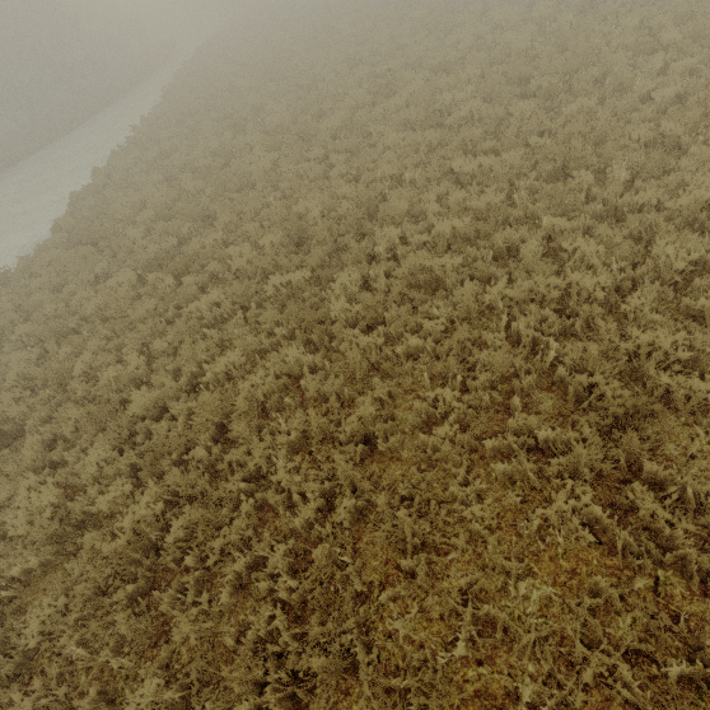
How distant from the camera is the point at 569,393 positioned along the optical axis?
529 cm

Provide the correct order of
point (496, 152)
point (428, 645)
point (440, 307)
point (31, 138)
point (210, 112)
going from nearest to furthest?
point (428, 645)
point (440, 307)
point (496, 152)
point (210, 112)
point (31, 138)

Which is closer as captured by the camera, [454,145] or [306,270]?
[306,270]

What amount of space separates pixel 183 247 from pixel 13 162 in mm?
34830

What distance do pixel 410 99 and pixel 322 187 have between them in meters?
4.63

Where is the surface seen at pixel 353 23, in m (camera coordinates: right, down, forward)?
(-0.13, -19.74, 23.30)

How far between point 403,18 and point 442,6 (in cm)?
275

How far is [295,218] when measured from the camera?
9.32 metres

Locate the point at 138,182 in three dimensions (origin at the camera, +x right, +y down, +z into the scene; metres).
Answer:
(-8.92, -7.12, 16.20)

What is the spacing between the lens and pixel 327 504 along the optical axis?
5.37 meters

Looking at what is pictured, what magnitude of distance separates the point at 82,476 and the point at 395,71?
656 inches

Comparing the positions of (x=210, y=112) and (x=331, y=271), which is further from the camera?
(x=210, y=112)

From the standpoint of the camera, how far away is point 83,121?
35.0 m

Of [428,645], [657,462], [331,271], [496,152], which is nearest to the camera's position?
[428,645]

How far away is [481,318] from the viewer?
650cm

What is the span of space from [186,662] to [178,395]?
12.9 feet

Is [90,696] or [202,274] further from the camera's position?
[202,274]

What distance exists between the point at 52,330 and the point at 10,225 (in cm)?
1656

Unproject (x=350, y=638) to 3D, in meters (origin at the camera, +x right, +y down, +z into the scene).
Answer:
(-0.05, 2.70, 4.03)

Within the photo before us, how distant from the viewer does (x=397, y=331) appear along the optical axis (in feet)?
21.8

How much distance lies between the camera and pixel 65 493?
6579 millimetres

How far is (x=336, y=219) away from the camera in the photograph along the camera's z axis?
29.3 feet
